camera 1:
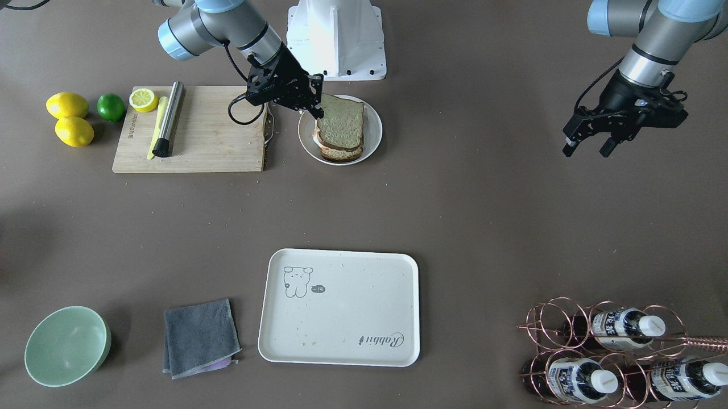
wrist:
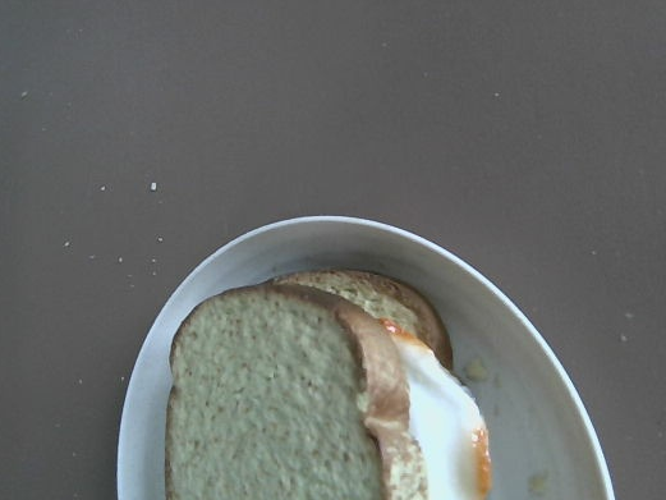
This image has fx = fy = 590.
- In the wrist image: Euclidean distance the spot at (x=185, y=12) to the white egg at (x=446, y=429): 24.3 cm.
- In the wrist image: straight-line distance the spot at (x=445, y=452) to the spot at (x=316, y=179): 12.3 cm.
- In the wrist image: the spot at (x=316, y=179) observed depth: 25.4 cm.
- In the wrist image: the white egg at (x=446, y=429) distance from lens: 18.7 cm.
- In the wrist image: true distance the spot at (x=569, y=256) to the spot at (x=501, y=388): 5.0 cm.
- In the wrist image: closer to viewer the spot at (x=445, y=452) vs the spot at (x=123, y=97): The spot at (x=445, y=452).
